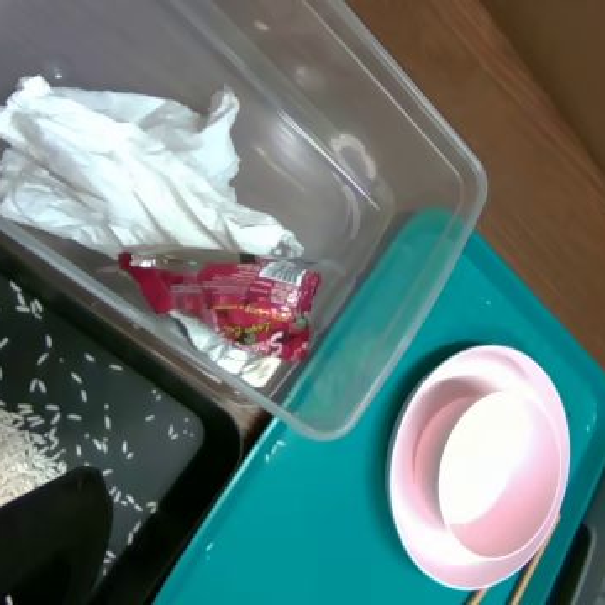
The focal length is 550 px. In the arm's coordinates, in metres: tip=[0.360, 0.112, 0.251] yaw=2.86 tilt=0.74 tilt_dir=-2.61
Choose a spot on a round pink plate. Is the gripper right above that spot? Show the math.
Round pink plate: pixel (493, 368)
Spot straight below the gripper: (135, 381)
Gap right in the image ≈ 0.263 m
Gap up in the image ≈ 0.001 m
Image right, in the arm's axes = (cos(yaw), sin(yaw)) = (cos(2.86), sin(2.86)) = (-0.961, 0.278)
Image up, in the arm's axes = (-sin(yaw), cos(yaw)) = (-0.278, -0.961)
Move = gap right × image right + gap up × image up = 0.263 × (-0.961, 0.278) + 0.001 × (-0.278, -0.961) = (-0.253, 0.072) m
Target = tip + move = (0.360, 0.112) + (-0.253, 0.072) = (0.107, 0.184) m
Distance to move = √((-0.253)² + 0.072²) = 0.263 m
Lined up (within 0.02 m)? 0.263 ≥ 0.02, so no
